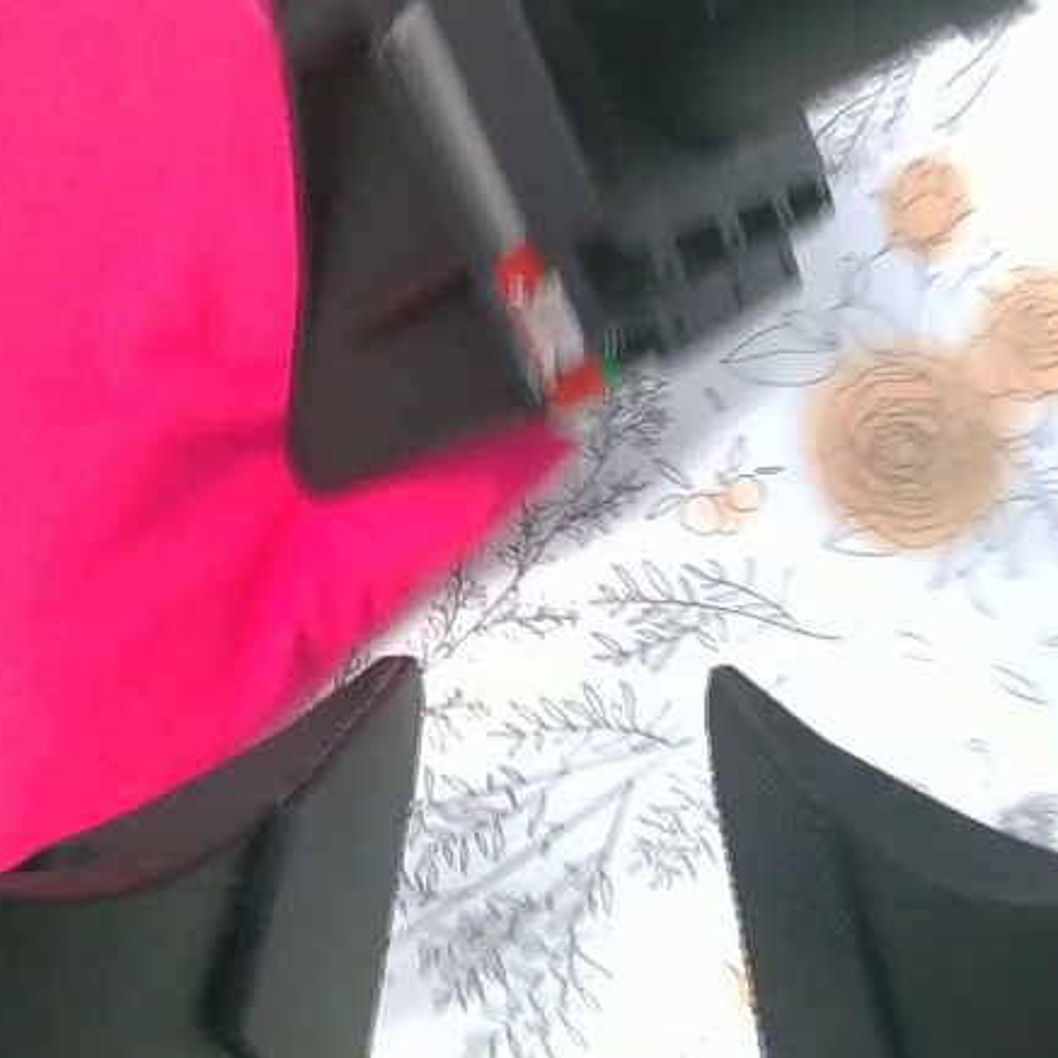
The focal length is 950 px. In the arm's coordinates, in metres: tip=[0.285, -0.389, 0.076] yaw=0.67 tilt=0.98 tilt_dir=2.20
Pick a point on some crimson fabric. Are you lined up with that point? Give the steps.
Crimson fabric: at (81, 584)
Spot straight below the gripper: (543, 681)
Offset right in the picture ≈ -0.087 m
Offset up in the picture ≈ 0.018 m
Picture right, in the arm's axes = (cos(yaw), sin(yaw)) = (cos(0.67), sin(0.67)) = (0.784, 0.621)
Picture up, in the arm's axes = (-sin(yaw), cos(yaw)) = (-0.621, 0.784)
Move = offset right · picture right + offset up · picture up = -0.087 · (0.784, 0.621) + 0.018 · (-0.621, 0.784) = (-0.079, -0.040) m
Goal = tip + move = (0.285, -0.389) + (-0.079, -0.040) = (0.206, -0.429) m
Length of the move = √((-0.079)² + (-0.040)²) = 0.089 m
Lined up (within 0.02 m)? 0.089 ≥ 0.02, so no
